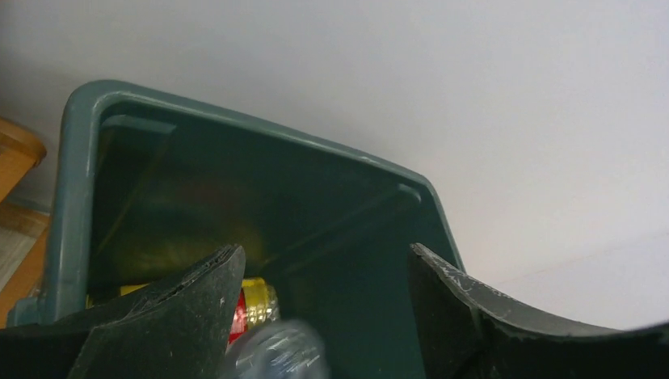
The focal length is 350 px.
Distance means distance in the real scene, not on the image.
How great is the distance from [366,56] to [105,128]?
177 millimetres

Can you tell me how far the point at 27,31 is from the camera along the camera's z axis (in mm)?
226

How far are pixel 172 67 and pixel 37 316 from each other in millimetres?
192

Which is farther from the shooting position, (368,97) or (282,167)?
(368,97)

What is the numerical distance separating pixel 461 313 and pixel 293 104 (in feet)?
0.797

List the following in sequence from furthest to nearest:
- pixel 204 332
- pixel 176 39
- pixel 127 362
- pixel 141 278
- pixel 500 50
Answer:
pixel 141 278 → pixel 500 50 → pixel 176 39 → pixel 204 332 → pixel 127 362

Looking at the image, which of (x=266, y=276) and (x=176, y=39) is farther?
(x=266, y=276)

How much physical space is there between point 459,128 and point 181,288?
0.306m

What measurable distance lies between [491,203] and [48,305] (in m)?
0.483

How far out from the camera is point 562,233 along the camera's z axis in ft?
2.053

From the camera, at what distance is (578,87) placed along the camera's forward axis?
30.8 centimetres

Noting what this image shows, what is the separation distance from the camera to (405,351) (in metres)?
0.344

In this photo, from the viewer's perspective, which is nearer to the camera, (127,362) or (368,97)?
(127,362)

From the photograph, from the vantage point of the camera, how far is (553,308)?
0.799 m

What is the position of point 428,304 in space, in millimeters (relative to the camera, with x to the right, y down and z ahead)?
(31, 37, 112)

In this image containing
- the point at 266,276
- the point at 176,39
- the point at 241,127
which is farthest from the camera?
the point at 266,276

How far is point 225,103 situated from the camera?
284 millimetres

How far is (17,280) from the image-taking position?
35.1 cm

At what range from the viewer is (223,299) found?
12.2 centimetres

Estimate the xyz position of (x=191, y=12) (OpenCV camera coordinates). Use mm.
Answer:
(-93, -114, 226)

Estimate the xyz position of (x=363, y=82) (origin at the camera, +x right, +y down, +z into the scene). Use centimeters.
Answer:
(2.4, -8.6, 28.1)

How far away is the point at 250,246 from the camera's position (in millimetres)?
390

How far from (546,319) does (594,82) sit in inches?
12.76
